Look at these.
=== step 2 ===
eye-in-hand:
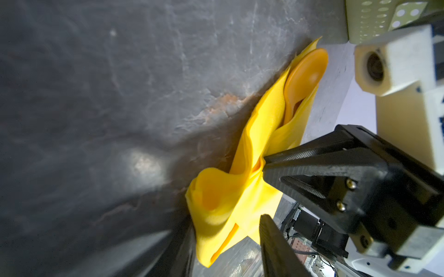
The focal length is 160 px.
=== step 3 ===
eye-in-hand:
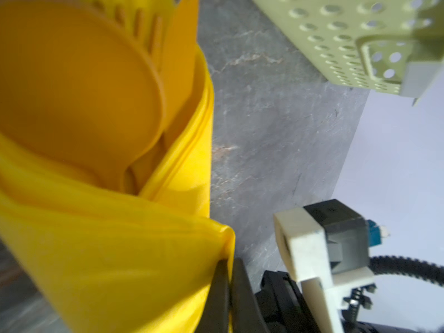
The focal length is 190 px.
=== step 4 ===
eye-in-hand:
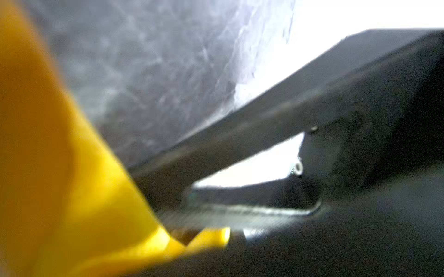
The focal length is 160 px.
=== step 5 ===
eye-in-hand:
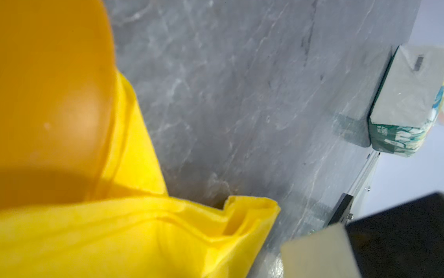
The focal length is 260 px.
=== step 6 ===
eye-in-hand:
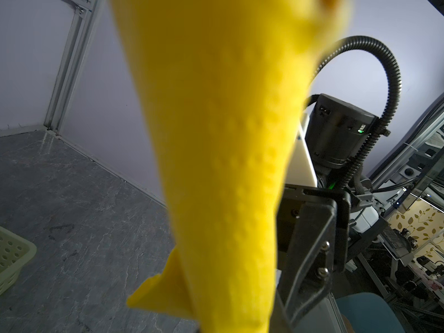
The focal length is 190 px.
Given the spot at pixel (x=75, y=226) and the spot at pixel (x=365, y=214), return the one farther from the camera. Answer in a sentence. The spot at pixel (x=75, y=226) is farther.
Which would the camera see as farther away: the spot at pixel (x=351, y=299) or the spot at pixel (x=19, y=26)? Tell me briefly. Probably the spot at pixel (x=19, y=26).
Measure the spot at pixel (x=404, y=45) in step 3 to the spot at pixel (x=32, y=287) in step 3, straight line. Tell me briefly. ~18.3 cm
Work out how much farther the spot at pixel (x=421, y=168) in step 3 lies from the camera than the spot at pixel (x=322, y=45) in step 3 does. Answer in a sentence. It's 33.7 cm farther away.
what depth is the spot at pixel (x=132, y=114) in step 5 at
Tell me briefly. About 6.3 cm.
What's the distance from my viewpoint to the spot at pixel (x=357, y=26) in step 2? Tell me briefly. Roughly 22.1 cm.
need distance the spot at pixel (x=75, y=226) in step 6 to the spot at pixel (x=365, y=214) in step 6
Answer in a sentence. It comes to 66.4 cm.
